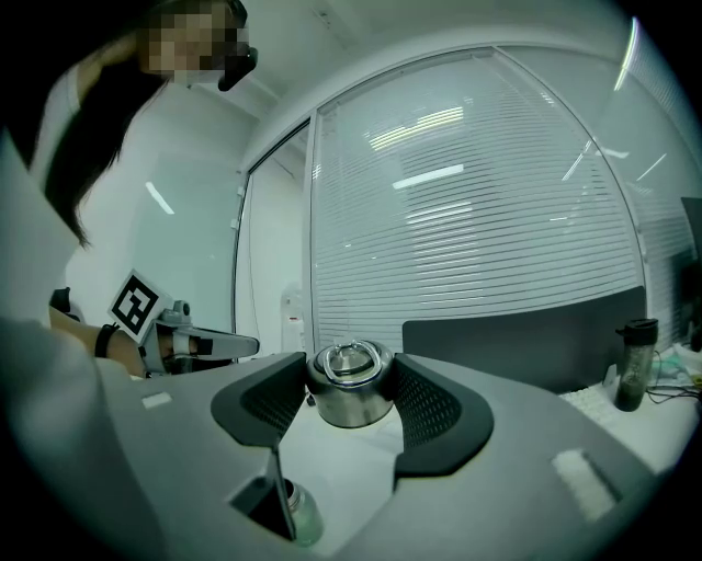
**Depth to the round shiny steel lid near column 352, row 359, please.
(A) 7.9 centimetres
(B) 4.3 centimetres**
(A)

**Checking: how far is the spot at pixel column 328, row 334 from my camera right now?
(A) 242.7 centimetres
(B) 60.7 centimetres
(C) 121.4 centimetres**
(B)

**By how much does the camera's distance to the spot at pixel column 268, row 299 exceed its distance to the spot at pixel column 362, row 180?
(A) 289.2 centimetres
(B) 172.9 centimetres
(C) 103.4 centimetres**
(C)

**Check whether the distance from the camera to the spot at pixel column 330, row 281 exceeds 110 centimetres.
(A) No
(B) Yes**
(A)

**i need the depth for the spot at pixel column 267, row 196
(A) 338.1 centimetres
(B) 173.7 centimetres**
(B)

